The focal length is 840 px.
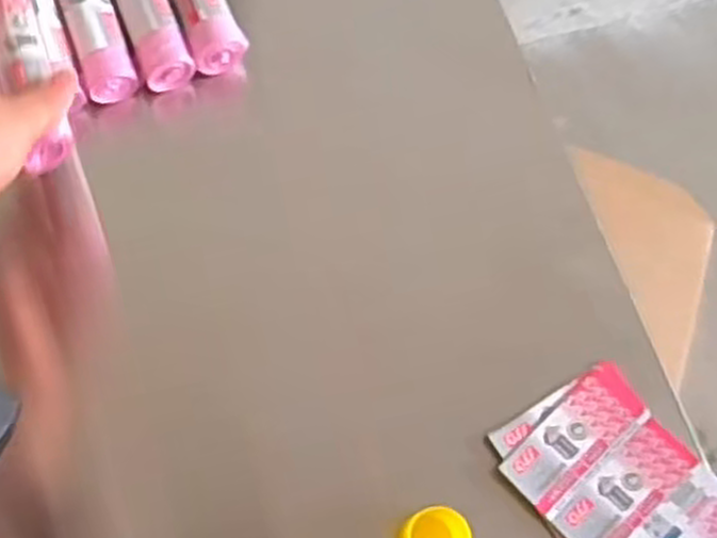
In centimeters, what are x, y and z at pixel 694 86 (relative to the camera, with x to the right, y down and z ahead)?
(43.8, -23.4, 130.6)

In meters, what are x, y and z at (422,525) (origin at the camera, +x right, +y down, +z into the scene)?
(0.031, 0.127, 0.413)

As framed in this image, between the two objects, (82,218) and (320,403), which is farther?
(320,403)

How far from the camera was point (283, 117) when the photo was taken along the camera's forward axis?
80.6 cm

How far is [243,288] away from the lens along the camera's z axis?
89.0cm

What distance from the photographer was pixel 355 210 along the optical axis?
825mm

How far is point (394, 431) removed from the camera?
87.5cm

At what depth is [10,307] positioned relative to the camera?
1.701 feet

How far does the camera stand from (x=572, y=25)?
47.00 inches

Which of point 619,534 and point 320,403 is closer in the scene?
point 619,534

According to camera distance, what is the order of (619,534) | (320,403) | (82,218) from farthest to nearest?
(320,403), (82,218), (619,534)

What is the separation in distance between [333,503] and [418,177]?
35.6 cm

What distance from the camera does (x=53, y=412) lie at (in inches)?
21.21

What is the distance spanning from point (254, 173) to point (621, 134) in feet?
2.03

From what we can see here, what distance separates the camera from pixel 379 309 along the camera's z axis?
85.1cm

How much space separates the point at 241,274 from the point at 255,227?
54mm

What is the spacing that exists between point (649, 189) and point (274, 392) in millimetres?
483

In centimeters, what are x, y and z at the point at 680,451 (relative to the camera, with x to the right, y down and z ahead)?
(16.4, 9.8, 46.9)

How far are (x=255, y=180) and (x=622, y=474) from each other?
491 mm

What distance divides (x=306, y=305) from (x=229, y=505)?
0.800ft

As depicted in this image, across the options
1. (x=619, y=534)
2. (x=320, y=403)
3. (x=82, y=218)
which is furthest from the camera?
(x=320, y=403)

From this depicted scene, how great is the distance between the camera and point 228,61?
509 millimetres
